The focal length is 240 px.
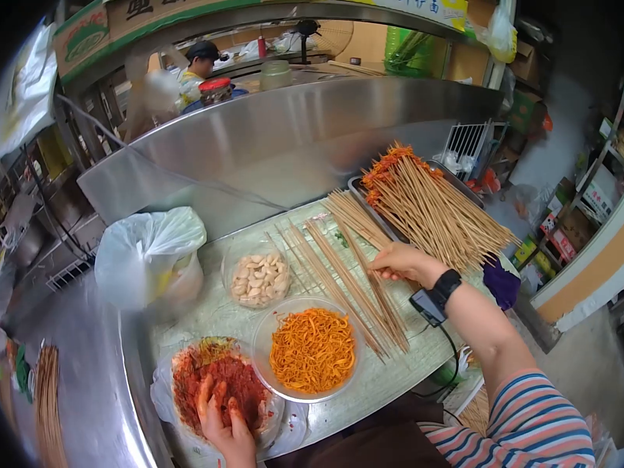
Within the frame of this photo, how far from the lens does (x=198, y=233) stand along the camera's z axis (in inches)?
17.52

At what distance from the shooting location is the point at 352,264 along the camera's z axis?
0.557m

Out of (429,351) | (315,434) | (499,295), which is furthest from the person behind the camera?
(499,295)

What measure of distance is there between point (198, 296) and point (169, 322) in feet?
0.345

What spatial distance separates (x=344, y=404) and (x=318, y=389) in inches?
4.01

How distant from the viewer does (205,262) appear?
1.913ft

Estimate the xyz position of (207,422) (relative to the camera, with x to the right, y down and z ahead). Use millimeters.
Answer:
(-156, 261, 237)

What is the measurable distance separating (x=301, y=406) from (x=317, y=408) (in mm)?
38

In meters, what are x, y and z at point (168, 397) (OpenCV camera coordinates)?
(-0.300, 0.321, 0.335)

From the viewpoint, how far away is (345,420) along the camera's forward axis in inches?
13.23

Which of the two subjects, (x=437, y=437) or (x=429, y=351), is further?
(x=429, y=351)

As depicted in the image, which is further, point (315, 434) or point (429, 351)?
point (429, 351)

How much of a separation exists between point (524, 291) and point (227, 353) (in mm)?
1517

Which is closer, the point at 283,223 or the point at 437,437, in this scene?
the point at 437,437

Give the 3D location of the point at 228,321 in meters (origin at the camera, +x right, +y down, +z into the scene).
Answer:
(-0.187, 0.191, 0.483)

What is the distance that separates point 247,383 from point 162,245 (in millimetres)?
306

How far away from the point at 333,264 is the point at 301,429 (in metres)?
0.369

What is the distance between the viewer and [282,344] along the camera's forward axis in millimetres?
366

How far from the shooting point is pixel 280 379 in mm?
328

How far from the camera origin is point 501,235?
1.624ft

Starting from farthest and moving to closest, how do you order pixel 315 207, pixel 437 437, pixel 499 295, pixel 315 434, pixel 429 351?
pixel 315 207 → pixel 499 295 → pixel 429 351 → pixel 315 434 → pixel 437 437

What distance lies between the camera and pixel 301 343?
1.177ft

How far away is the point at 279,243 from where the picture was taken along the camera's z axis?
1.985 ft
